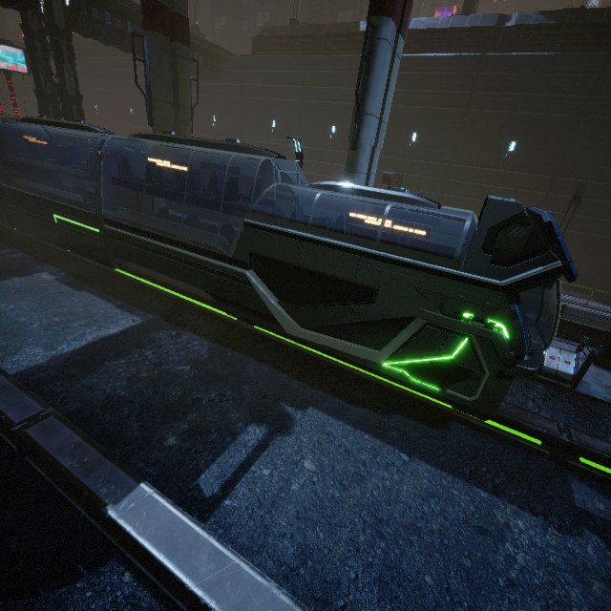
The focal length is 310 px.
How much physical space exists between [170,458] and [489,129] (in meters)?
24.0

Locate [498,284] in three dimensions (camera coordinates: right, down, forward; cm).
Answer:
(378, -40, 597)

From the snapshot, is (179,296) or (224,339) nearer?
(224,339)

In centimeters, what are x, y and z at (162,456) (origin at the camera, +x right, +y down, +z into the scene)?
(-303, 321, 648)

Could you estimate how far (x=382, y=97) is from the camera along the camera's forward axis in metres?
10.6

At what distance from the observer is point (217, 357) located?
9.78 m

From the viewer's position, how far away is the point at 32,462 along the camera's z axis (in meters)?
5.81

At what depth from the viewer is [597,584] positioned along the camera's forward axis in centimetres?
534

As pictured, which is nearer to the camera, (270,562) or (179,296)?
(270,562)

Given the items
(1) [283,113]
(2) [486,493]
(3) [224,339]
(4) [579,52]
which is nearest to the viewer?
(2) [486,493]

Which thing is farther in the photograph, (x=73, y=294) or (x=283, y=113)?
(x=283, y=113)

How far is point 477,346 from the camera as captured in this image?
6.95 m

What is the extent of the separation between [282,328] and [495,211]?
20.6ft

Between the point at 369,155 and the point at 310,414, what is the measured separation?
9.42m

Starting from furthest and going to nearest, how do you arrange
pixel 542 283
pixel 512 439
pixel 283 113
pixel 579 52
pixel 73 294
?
pixel 283 113, pixel 579 52, pixel 73 294, pixel 512 439, pixel 542 283

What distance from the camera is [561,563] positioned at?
5.58 metres

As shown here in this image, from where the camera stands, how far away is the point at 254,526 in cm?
549

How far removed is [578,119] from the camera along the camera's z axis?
17.1 m

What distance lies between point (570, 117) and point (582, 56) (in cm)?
284

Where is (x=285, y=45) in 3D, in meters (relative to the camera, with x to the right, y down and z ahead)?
(-1.51, -20.04, 23.53)

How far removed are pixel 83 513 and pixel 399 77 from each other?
2612 cm

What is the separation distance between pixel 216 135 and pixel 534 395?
31433 millimetres

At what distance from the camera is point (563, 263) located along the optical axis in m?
5.46
